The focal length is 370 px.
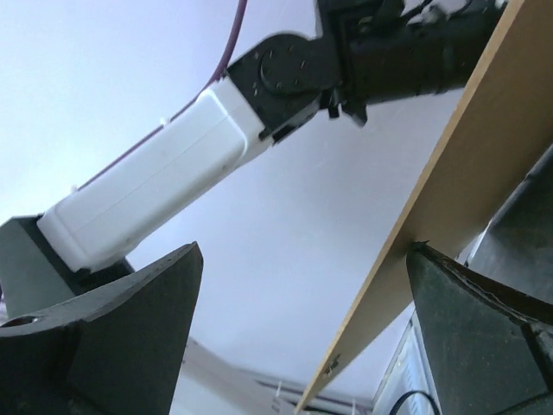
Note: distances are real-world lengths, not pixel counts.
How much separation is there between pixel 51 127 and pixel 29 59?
0.296 ft

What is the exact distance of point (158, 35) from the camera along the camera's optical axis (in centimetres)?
47.8

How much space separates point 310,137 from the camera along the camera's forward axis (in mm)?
501

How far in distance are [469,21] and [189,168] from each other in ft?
0.75

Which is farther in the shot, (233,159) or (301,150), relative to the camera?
(301,150)

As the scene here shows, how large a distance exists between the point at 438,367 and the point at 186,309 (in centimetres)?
8.5

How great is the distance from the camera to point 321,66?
10.40 inches

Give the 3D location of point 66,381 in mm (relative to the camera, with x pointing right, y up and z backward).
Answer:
(-37, -31, -70)

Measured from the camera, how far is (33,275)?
28.0 centimetres

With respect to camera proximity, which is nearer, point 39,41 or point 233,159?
point 233,159

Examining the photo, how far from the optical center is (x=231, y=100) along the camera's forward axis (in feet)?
0.90

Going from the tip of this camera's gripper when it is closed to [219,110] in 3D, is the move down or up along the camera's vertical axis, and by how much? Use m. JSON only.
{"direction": "up", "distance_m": 0.088}

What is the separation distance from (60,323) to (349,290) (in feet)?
1.82

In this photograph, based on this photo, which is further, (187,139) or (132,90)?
(132,90)

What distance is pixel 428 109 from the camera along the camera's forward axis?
46.1 centimetres

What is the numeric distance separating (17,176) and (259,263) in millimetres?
391

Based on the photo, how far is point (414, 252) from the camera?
0.14 metres

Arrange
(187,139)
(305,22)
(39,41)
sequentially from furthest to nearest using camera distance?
(39,41) → (305,22) → (187,139)

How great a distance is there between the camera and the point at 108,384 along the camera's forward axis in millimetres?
83

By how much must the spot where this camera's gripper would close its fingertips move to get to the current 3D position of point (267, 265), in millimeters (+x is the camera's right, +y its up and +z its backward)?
(-24, -75, -449)

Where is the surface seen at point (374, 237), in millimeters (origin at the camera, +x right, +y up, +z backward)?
(147, -44, -548)

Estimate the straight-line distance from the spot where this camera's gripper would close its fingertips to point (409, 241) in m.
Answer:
0.05

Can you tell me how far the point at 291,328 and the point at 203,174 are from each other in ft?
1.44

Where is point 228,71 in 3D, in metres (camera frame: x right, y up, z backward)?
(-0.034, 0.098, -0.271)

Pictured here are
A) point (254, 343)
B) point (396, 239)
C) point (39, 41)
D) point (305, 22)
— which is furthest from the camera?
point (254, 343)

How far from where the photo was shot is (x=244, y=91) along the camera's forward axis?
272mm

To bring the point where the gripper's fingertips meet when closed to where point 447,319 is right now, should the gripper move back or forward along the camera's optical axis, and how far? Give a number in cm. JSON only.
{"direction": "back", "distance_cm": 4.6}
